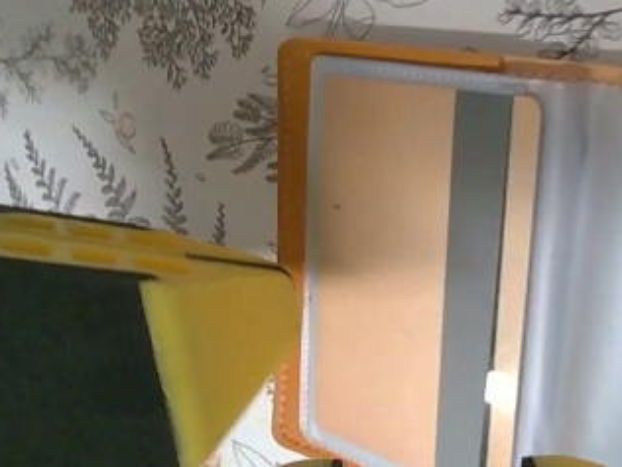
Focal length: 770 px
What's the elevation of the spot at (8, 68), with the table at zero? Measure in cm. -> 0.0 centimeters
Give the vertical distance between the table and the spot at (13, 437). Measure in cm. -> 8.3 centimeters
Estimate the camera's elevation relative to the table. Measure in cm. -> 13.8 centimeters
